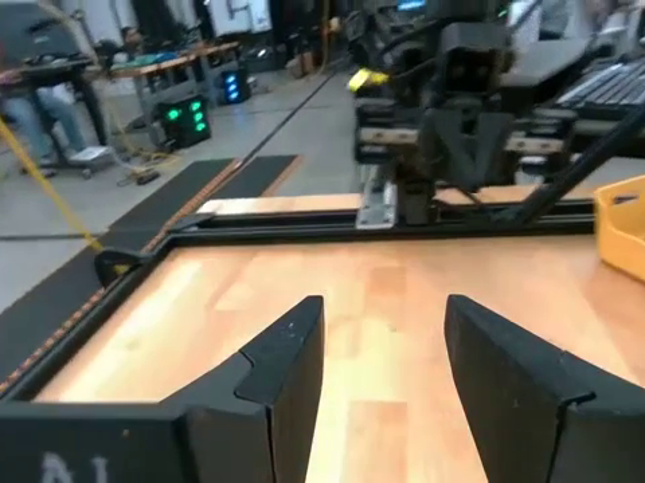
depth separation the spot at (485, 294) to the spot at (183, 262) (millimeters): 157
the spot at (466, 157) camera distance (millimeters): 326
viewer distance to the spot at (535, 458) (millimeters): 63
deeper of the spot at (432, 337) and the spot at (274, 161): spot at (274, 161)
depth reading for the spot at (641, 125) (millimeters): 485
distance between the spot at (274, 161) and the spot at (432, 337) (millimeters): 3572
